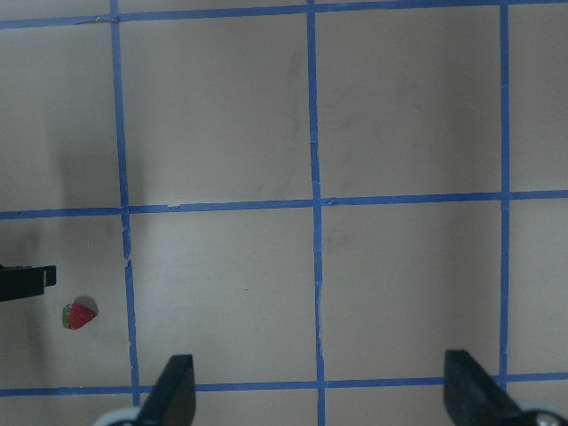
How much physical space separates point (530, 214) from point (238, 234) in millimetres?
372

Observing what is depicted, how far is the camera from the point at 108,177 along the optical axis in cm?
52.3

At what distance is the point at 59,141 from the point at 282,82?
0.956 ft

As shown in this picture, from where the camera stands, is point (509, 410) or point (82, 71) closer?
point (509, 410)

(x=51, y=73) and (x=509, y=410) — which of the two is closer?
(x=509, y=410)

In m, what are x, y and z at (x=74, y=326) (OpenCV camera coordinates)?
(-0.262, 0.139, 0.511)

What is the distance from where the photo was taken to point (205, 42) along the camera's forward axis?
50.8cm

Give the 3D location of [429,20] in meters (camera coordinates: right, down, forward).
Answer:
(0.177, -0.237, 0.503)

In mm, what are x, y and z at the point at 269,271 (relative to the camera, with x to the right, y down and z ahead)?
(-20, 73, 531)

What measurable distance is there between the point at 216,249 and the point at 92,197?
170 mm

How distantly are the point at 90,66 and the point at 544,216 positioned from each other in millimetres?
601

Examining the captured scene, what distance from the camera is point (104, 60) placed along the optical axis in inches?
20.12

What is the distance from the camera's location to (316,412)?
0.546m

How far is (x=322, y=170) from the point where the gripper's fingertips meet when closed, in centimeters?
37.8

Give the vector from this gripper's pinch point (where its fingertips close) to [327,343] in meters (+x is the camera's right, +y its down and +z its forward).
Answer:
(0.044, 0.110, 0.377)

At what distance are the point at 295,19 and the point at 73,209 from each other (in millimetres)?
368

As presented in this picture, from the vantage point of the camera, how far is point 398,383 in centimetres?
54.1

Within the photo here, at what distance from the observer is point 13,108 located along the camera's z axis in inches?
20.34

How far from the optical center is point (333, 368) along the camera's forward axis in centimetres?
54.0

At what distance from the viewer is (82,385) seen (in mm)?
545

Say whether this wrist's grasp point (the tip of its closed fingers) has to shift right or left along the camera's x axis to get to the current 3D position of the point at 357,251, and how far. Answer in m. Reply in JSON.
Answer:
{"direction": "right", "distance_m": 0.080}

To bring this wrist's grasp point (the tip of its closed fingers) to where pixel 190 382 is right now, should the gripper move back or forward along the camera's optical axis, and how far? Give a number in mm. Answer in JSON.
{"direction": "back", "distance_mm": 18}

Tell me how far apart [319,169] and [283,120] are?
0.075 meters

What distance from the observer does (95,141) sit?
0.519 metres

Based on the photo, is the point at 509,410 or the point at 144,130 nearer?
the point at 509,410
